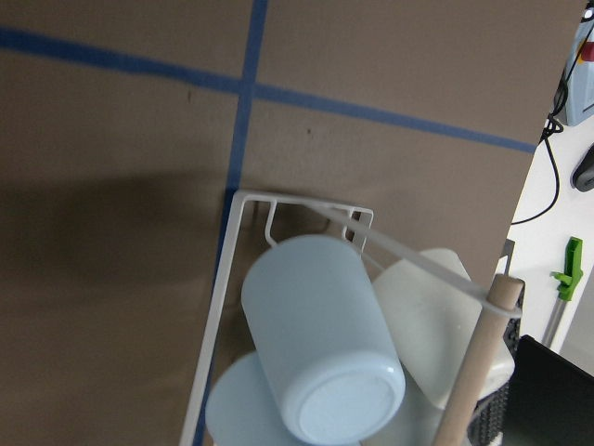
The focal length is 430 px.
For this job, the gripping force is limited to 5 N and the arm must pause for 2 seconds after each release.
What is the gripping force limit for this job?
The gripping force is limited to 5 N.

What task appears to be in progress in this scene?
Cups appear to be being placed into or removed from a rack.

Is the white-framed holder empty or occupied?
It is occupied.

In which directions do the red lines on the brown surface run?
The lines are blue, not red; they cross each other.

What distance is the light blue cup at (319, 372) from the camera at?
~17.8 cm

